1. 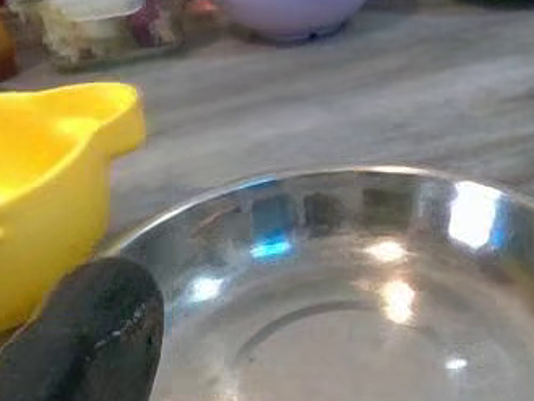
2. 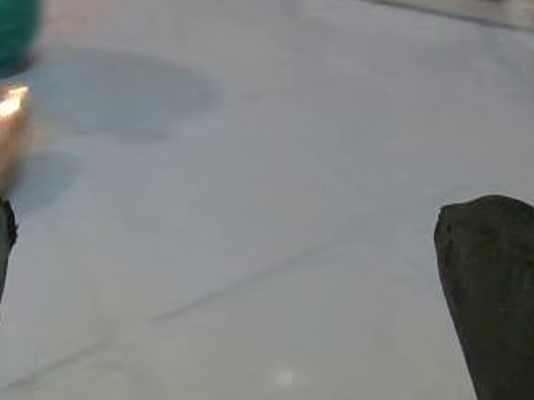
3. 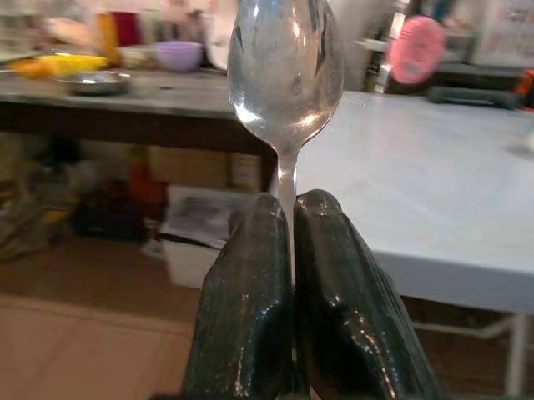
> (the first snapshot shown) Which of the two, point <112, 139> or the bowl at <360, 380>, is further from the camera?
point <112, 139>
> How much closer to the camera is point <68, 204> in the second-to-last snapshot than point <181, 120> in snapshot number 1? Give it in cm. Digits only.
16.2
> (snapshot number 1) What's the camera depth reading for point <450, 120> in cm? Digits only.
33.4
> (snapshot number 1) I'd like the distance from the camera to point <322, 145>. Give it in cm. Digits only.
32.8
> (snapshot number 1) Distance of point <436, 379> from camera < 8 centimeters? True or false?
False
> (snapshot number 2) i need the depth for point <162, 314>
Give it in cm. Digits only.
17.3
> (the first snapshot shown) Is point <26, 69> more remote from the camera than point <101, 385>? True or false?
True
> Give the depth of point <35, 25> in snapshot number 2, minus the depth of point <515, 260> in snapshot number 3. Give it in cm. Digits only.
5.0
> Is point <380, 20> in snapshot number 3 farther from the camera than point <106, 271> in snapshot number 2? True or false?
True
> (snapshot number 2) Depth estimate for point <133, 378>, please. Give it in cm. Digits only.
15.2
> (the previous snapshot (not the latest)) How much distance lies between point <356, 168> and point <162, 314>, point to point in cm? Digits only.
12.4
